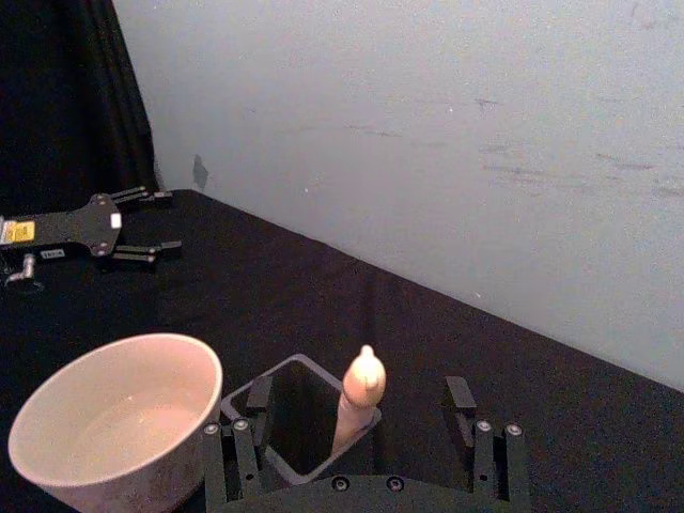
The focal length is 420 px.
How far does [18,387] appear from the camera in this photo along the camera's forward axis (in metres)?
0.396

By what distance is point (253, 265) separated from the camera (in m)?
0.586

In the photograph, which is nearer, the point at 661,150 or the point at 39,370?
the point at 661,150

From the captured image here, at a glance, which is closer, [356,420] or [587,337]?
[356,420]

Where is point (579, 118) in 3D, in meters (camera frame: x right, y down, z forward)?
(0.196, -0.113, 0.340)

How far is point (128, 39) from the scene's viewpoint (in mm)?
859

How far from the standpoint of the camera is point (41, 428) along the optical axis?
0.917ft

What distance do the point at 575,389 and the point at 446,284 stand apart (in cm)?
18.0

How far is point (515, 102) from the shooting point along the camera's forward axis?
37.1 cm

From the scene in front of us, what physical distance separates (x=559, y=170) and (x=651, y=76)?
91 millimetres

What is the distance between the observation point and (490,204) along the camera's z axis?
0.425 meters

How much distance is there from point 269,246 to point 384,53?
31.4 centimetres

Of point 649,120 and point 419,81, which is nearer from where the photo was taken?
point 649,120

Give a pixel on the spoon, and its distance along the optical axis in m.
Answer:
(360,387), 0.167 m

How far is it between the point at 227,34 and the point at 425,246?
43.8 centimetres

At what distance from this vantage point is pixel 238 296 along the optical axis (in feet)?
1.716

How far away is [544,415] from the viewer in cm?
34.6

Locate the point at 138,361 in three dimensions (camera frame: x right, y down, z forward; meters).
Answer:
(-0.164, 0.085, 0.340)
